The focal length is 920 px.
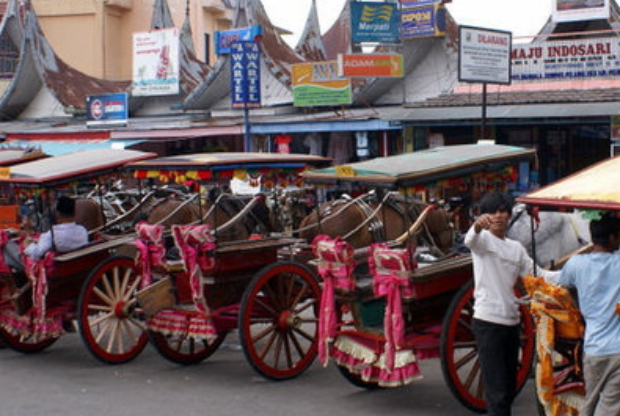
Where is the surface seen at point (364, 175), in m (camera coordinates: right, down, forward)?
(0.40, -0.24, 6.73)

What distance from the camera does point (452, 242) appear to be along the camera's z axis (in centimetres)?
817

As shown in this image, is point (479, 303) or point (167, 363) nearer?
point (479, 303)

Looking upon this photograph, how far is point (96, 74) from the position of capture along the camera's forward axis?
38.1m

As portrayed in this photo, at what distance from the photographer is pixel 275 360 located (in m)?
7.87

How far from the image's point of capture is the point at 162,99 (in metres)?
25.5

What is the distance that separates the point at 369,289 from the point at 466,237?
1.44 meters

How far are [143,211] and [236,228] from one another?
1813 millimetres

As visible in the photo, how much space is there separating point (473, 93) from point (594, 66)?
2517 mm

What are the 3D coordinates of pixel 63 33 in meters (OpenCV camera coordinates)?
(-10.02, -7.13, 38.75)

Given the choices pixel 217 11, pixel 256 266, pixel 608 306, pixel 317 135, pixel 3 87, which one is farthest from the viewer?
pixel 217 11

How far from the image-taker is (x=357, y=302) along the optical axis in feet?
22.2

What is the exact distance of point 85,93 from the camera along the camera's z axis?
27960mm

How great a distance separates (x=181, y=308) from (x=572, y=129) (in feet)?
38.2

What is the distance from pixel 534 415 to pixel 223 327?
9.47 feet

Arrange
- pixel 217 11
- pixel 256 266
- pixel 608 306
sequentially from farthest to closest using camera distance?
pixel 217 11 > pixel 256 266 > pixel 608 306

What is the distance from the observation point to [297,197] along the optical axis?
35.3 ft

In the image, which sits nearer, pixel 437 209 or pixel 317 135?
pixel 437 209

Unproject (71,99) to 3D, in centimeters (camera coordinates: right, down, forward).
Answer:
(-678, -310, 2710)

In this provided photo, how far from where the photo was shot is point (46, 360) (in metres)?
8.81

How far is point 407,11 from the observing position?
1882cm

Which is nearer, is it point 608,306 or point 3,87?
point 608,306

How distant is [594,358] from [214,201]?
5.06 metres
